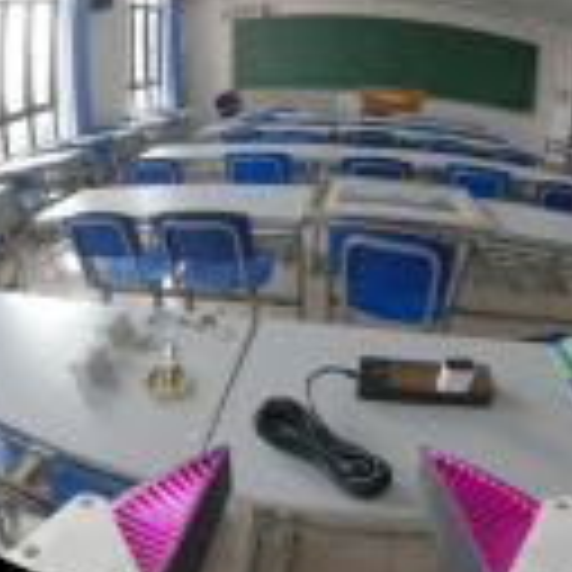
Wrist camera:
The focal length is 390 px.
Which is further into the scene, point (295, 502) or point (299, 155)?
point (299, 155)
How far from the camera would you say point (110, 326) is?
roughly 73 centimeters
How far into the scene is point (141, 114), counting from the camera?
roughly 552 centimeters
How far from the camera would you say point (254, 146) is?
roughly 243 centimeters
